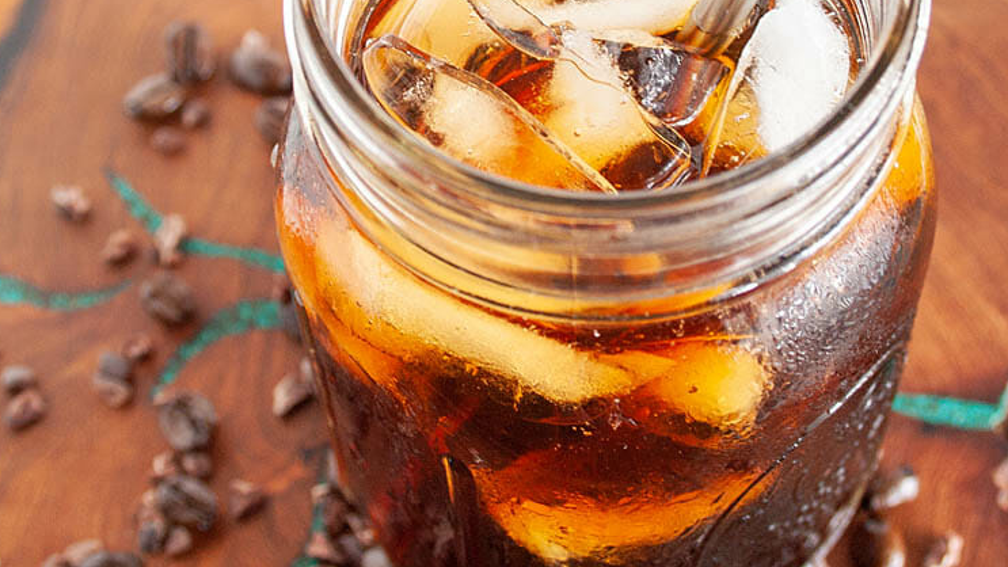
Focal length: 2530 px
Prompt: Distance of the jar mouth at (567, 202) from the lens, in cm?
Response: 32.0 centimetres.

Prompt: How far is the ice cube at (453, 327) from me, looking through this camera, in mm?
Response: 350 millimetres.

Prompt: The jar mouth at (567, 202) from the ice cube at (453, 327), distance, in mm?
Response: 39 millimetres.

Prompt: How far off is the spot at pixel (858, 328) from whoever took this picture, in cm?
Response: 36.1 centimetres.

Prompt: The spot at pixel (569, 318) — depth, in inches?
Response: 13.4 inches.

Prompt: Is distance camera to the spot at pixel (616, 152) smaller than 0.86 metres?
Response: Yes.

